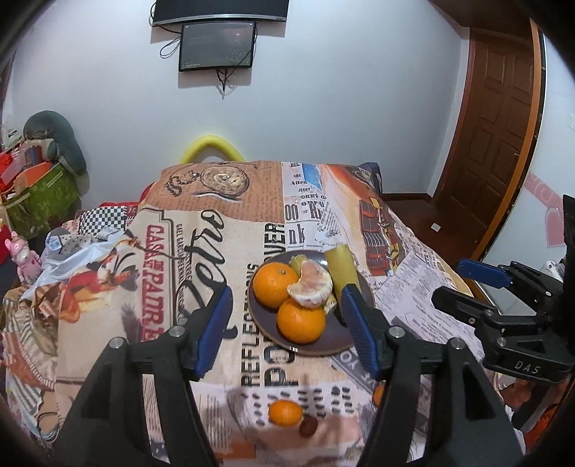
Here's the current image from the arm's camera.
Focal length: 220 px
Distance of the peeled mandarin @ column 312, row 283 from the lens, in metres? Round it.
0.27
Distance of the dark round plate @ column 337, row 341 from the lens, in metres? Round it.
0.27
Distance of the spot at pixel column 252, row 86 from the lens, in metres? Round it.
1.05
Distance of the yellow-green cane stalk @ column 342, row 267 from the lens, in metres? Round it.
0.29
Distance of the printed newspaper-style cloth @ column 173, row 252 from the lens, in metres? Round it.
0.37
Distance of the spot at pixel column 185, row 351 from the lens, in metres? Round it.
0.07
